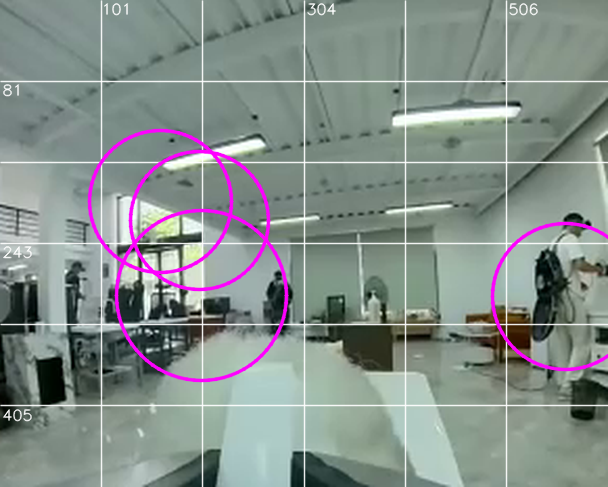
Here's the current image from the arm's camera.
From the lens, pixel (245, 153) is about 4.0 m away.
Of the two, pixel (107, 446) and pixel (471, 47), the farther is pixel (471, 47).
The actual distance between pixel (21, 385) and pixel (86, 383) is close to 1.3 m.
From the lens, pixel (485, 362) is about 3.9 m away.
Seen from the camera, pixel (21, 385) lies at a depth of 1.8 m.
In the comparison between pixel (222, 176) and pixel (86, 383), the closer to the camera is pixel (86, 383).
